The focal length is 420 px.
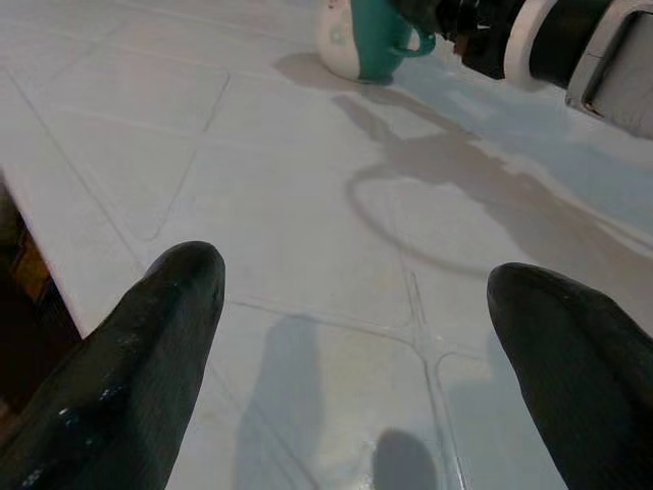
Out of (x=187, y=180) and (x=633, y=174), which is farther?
(x=633, y=174)

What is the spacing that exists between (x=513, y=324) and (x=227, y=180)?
0.166 metres

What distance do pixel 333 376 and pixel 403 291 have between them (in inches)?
2.09

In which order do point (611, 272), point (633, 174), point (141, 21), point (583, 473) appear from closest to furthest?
point (583, 473) → point (611, 272) → point (633, 174) → point (141, 21)

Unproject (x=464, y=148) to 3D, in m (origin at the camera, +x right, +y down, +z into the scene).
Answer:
(0.093, -0.068, 0.285)

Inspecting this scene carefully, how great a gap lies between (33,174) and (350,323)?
169 millimetres

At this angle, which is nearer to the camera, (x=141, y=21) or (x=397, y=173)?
(x=397, y=173)

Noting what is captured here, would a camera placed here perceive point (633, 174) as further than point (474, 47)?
Yes

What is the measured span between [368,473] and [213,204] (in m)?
0.136

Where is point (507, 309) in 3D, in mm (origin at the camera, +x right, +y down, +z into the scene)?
(41, 14, 95)

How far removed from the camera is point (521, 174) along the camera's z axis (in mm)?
271

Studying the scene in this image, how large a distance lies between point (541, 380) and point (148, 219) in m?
0.167

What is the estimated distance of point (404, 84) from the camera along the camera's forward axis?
35.1 centimetres

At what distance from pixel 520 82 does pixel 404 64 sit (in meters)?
0.175

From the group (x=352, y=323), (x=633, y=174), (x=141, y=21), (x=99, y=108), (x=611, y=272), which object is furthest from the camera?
(x=141, y=21)

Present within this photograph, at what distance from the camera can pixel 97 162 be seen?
212mm

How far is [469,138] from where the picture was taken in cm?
29.7

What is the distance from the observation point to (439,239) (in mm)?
209

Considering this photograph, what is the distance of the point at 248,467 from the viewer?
4.67 inches

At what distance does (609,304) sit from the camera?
0.237ft

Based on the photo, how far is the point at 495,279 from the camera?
0.101 m

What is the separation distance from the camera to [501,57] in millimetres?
229

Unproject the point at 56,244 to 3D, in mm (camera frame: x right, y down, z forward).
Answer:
(-112, -1, 169)
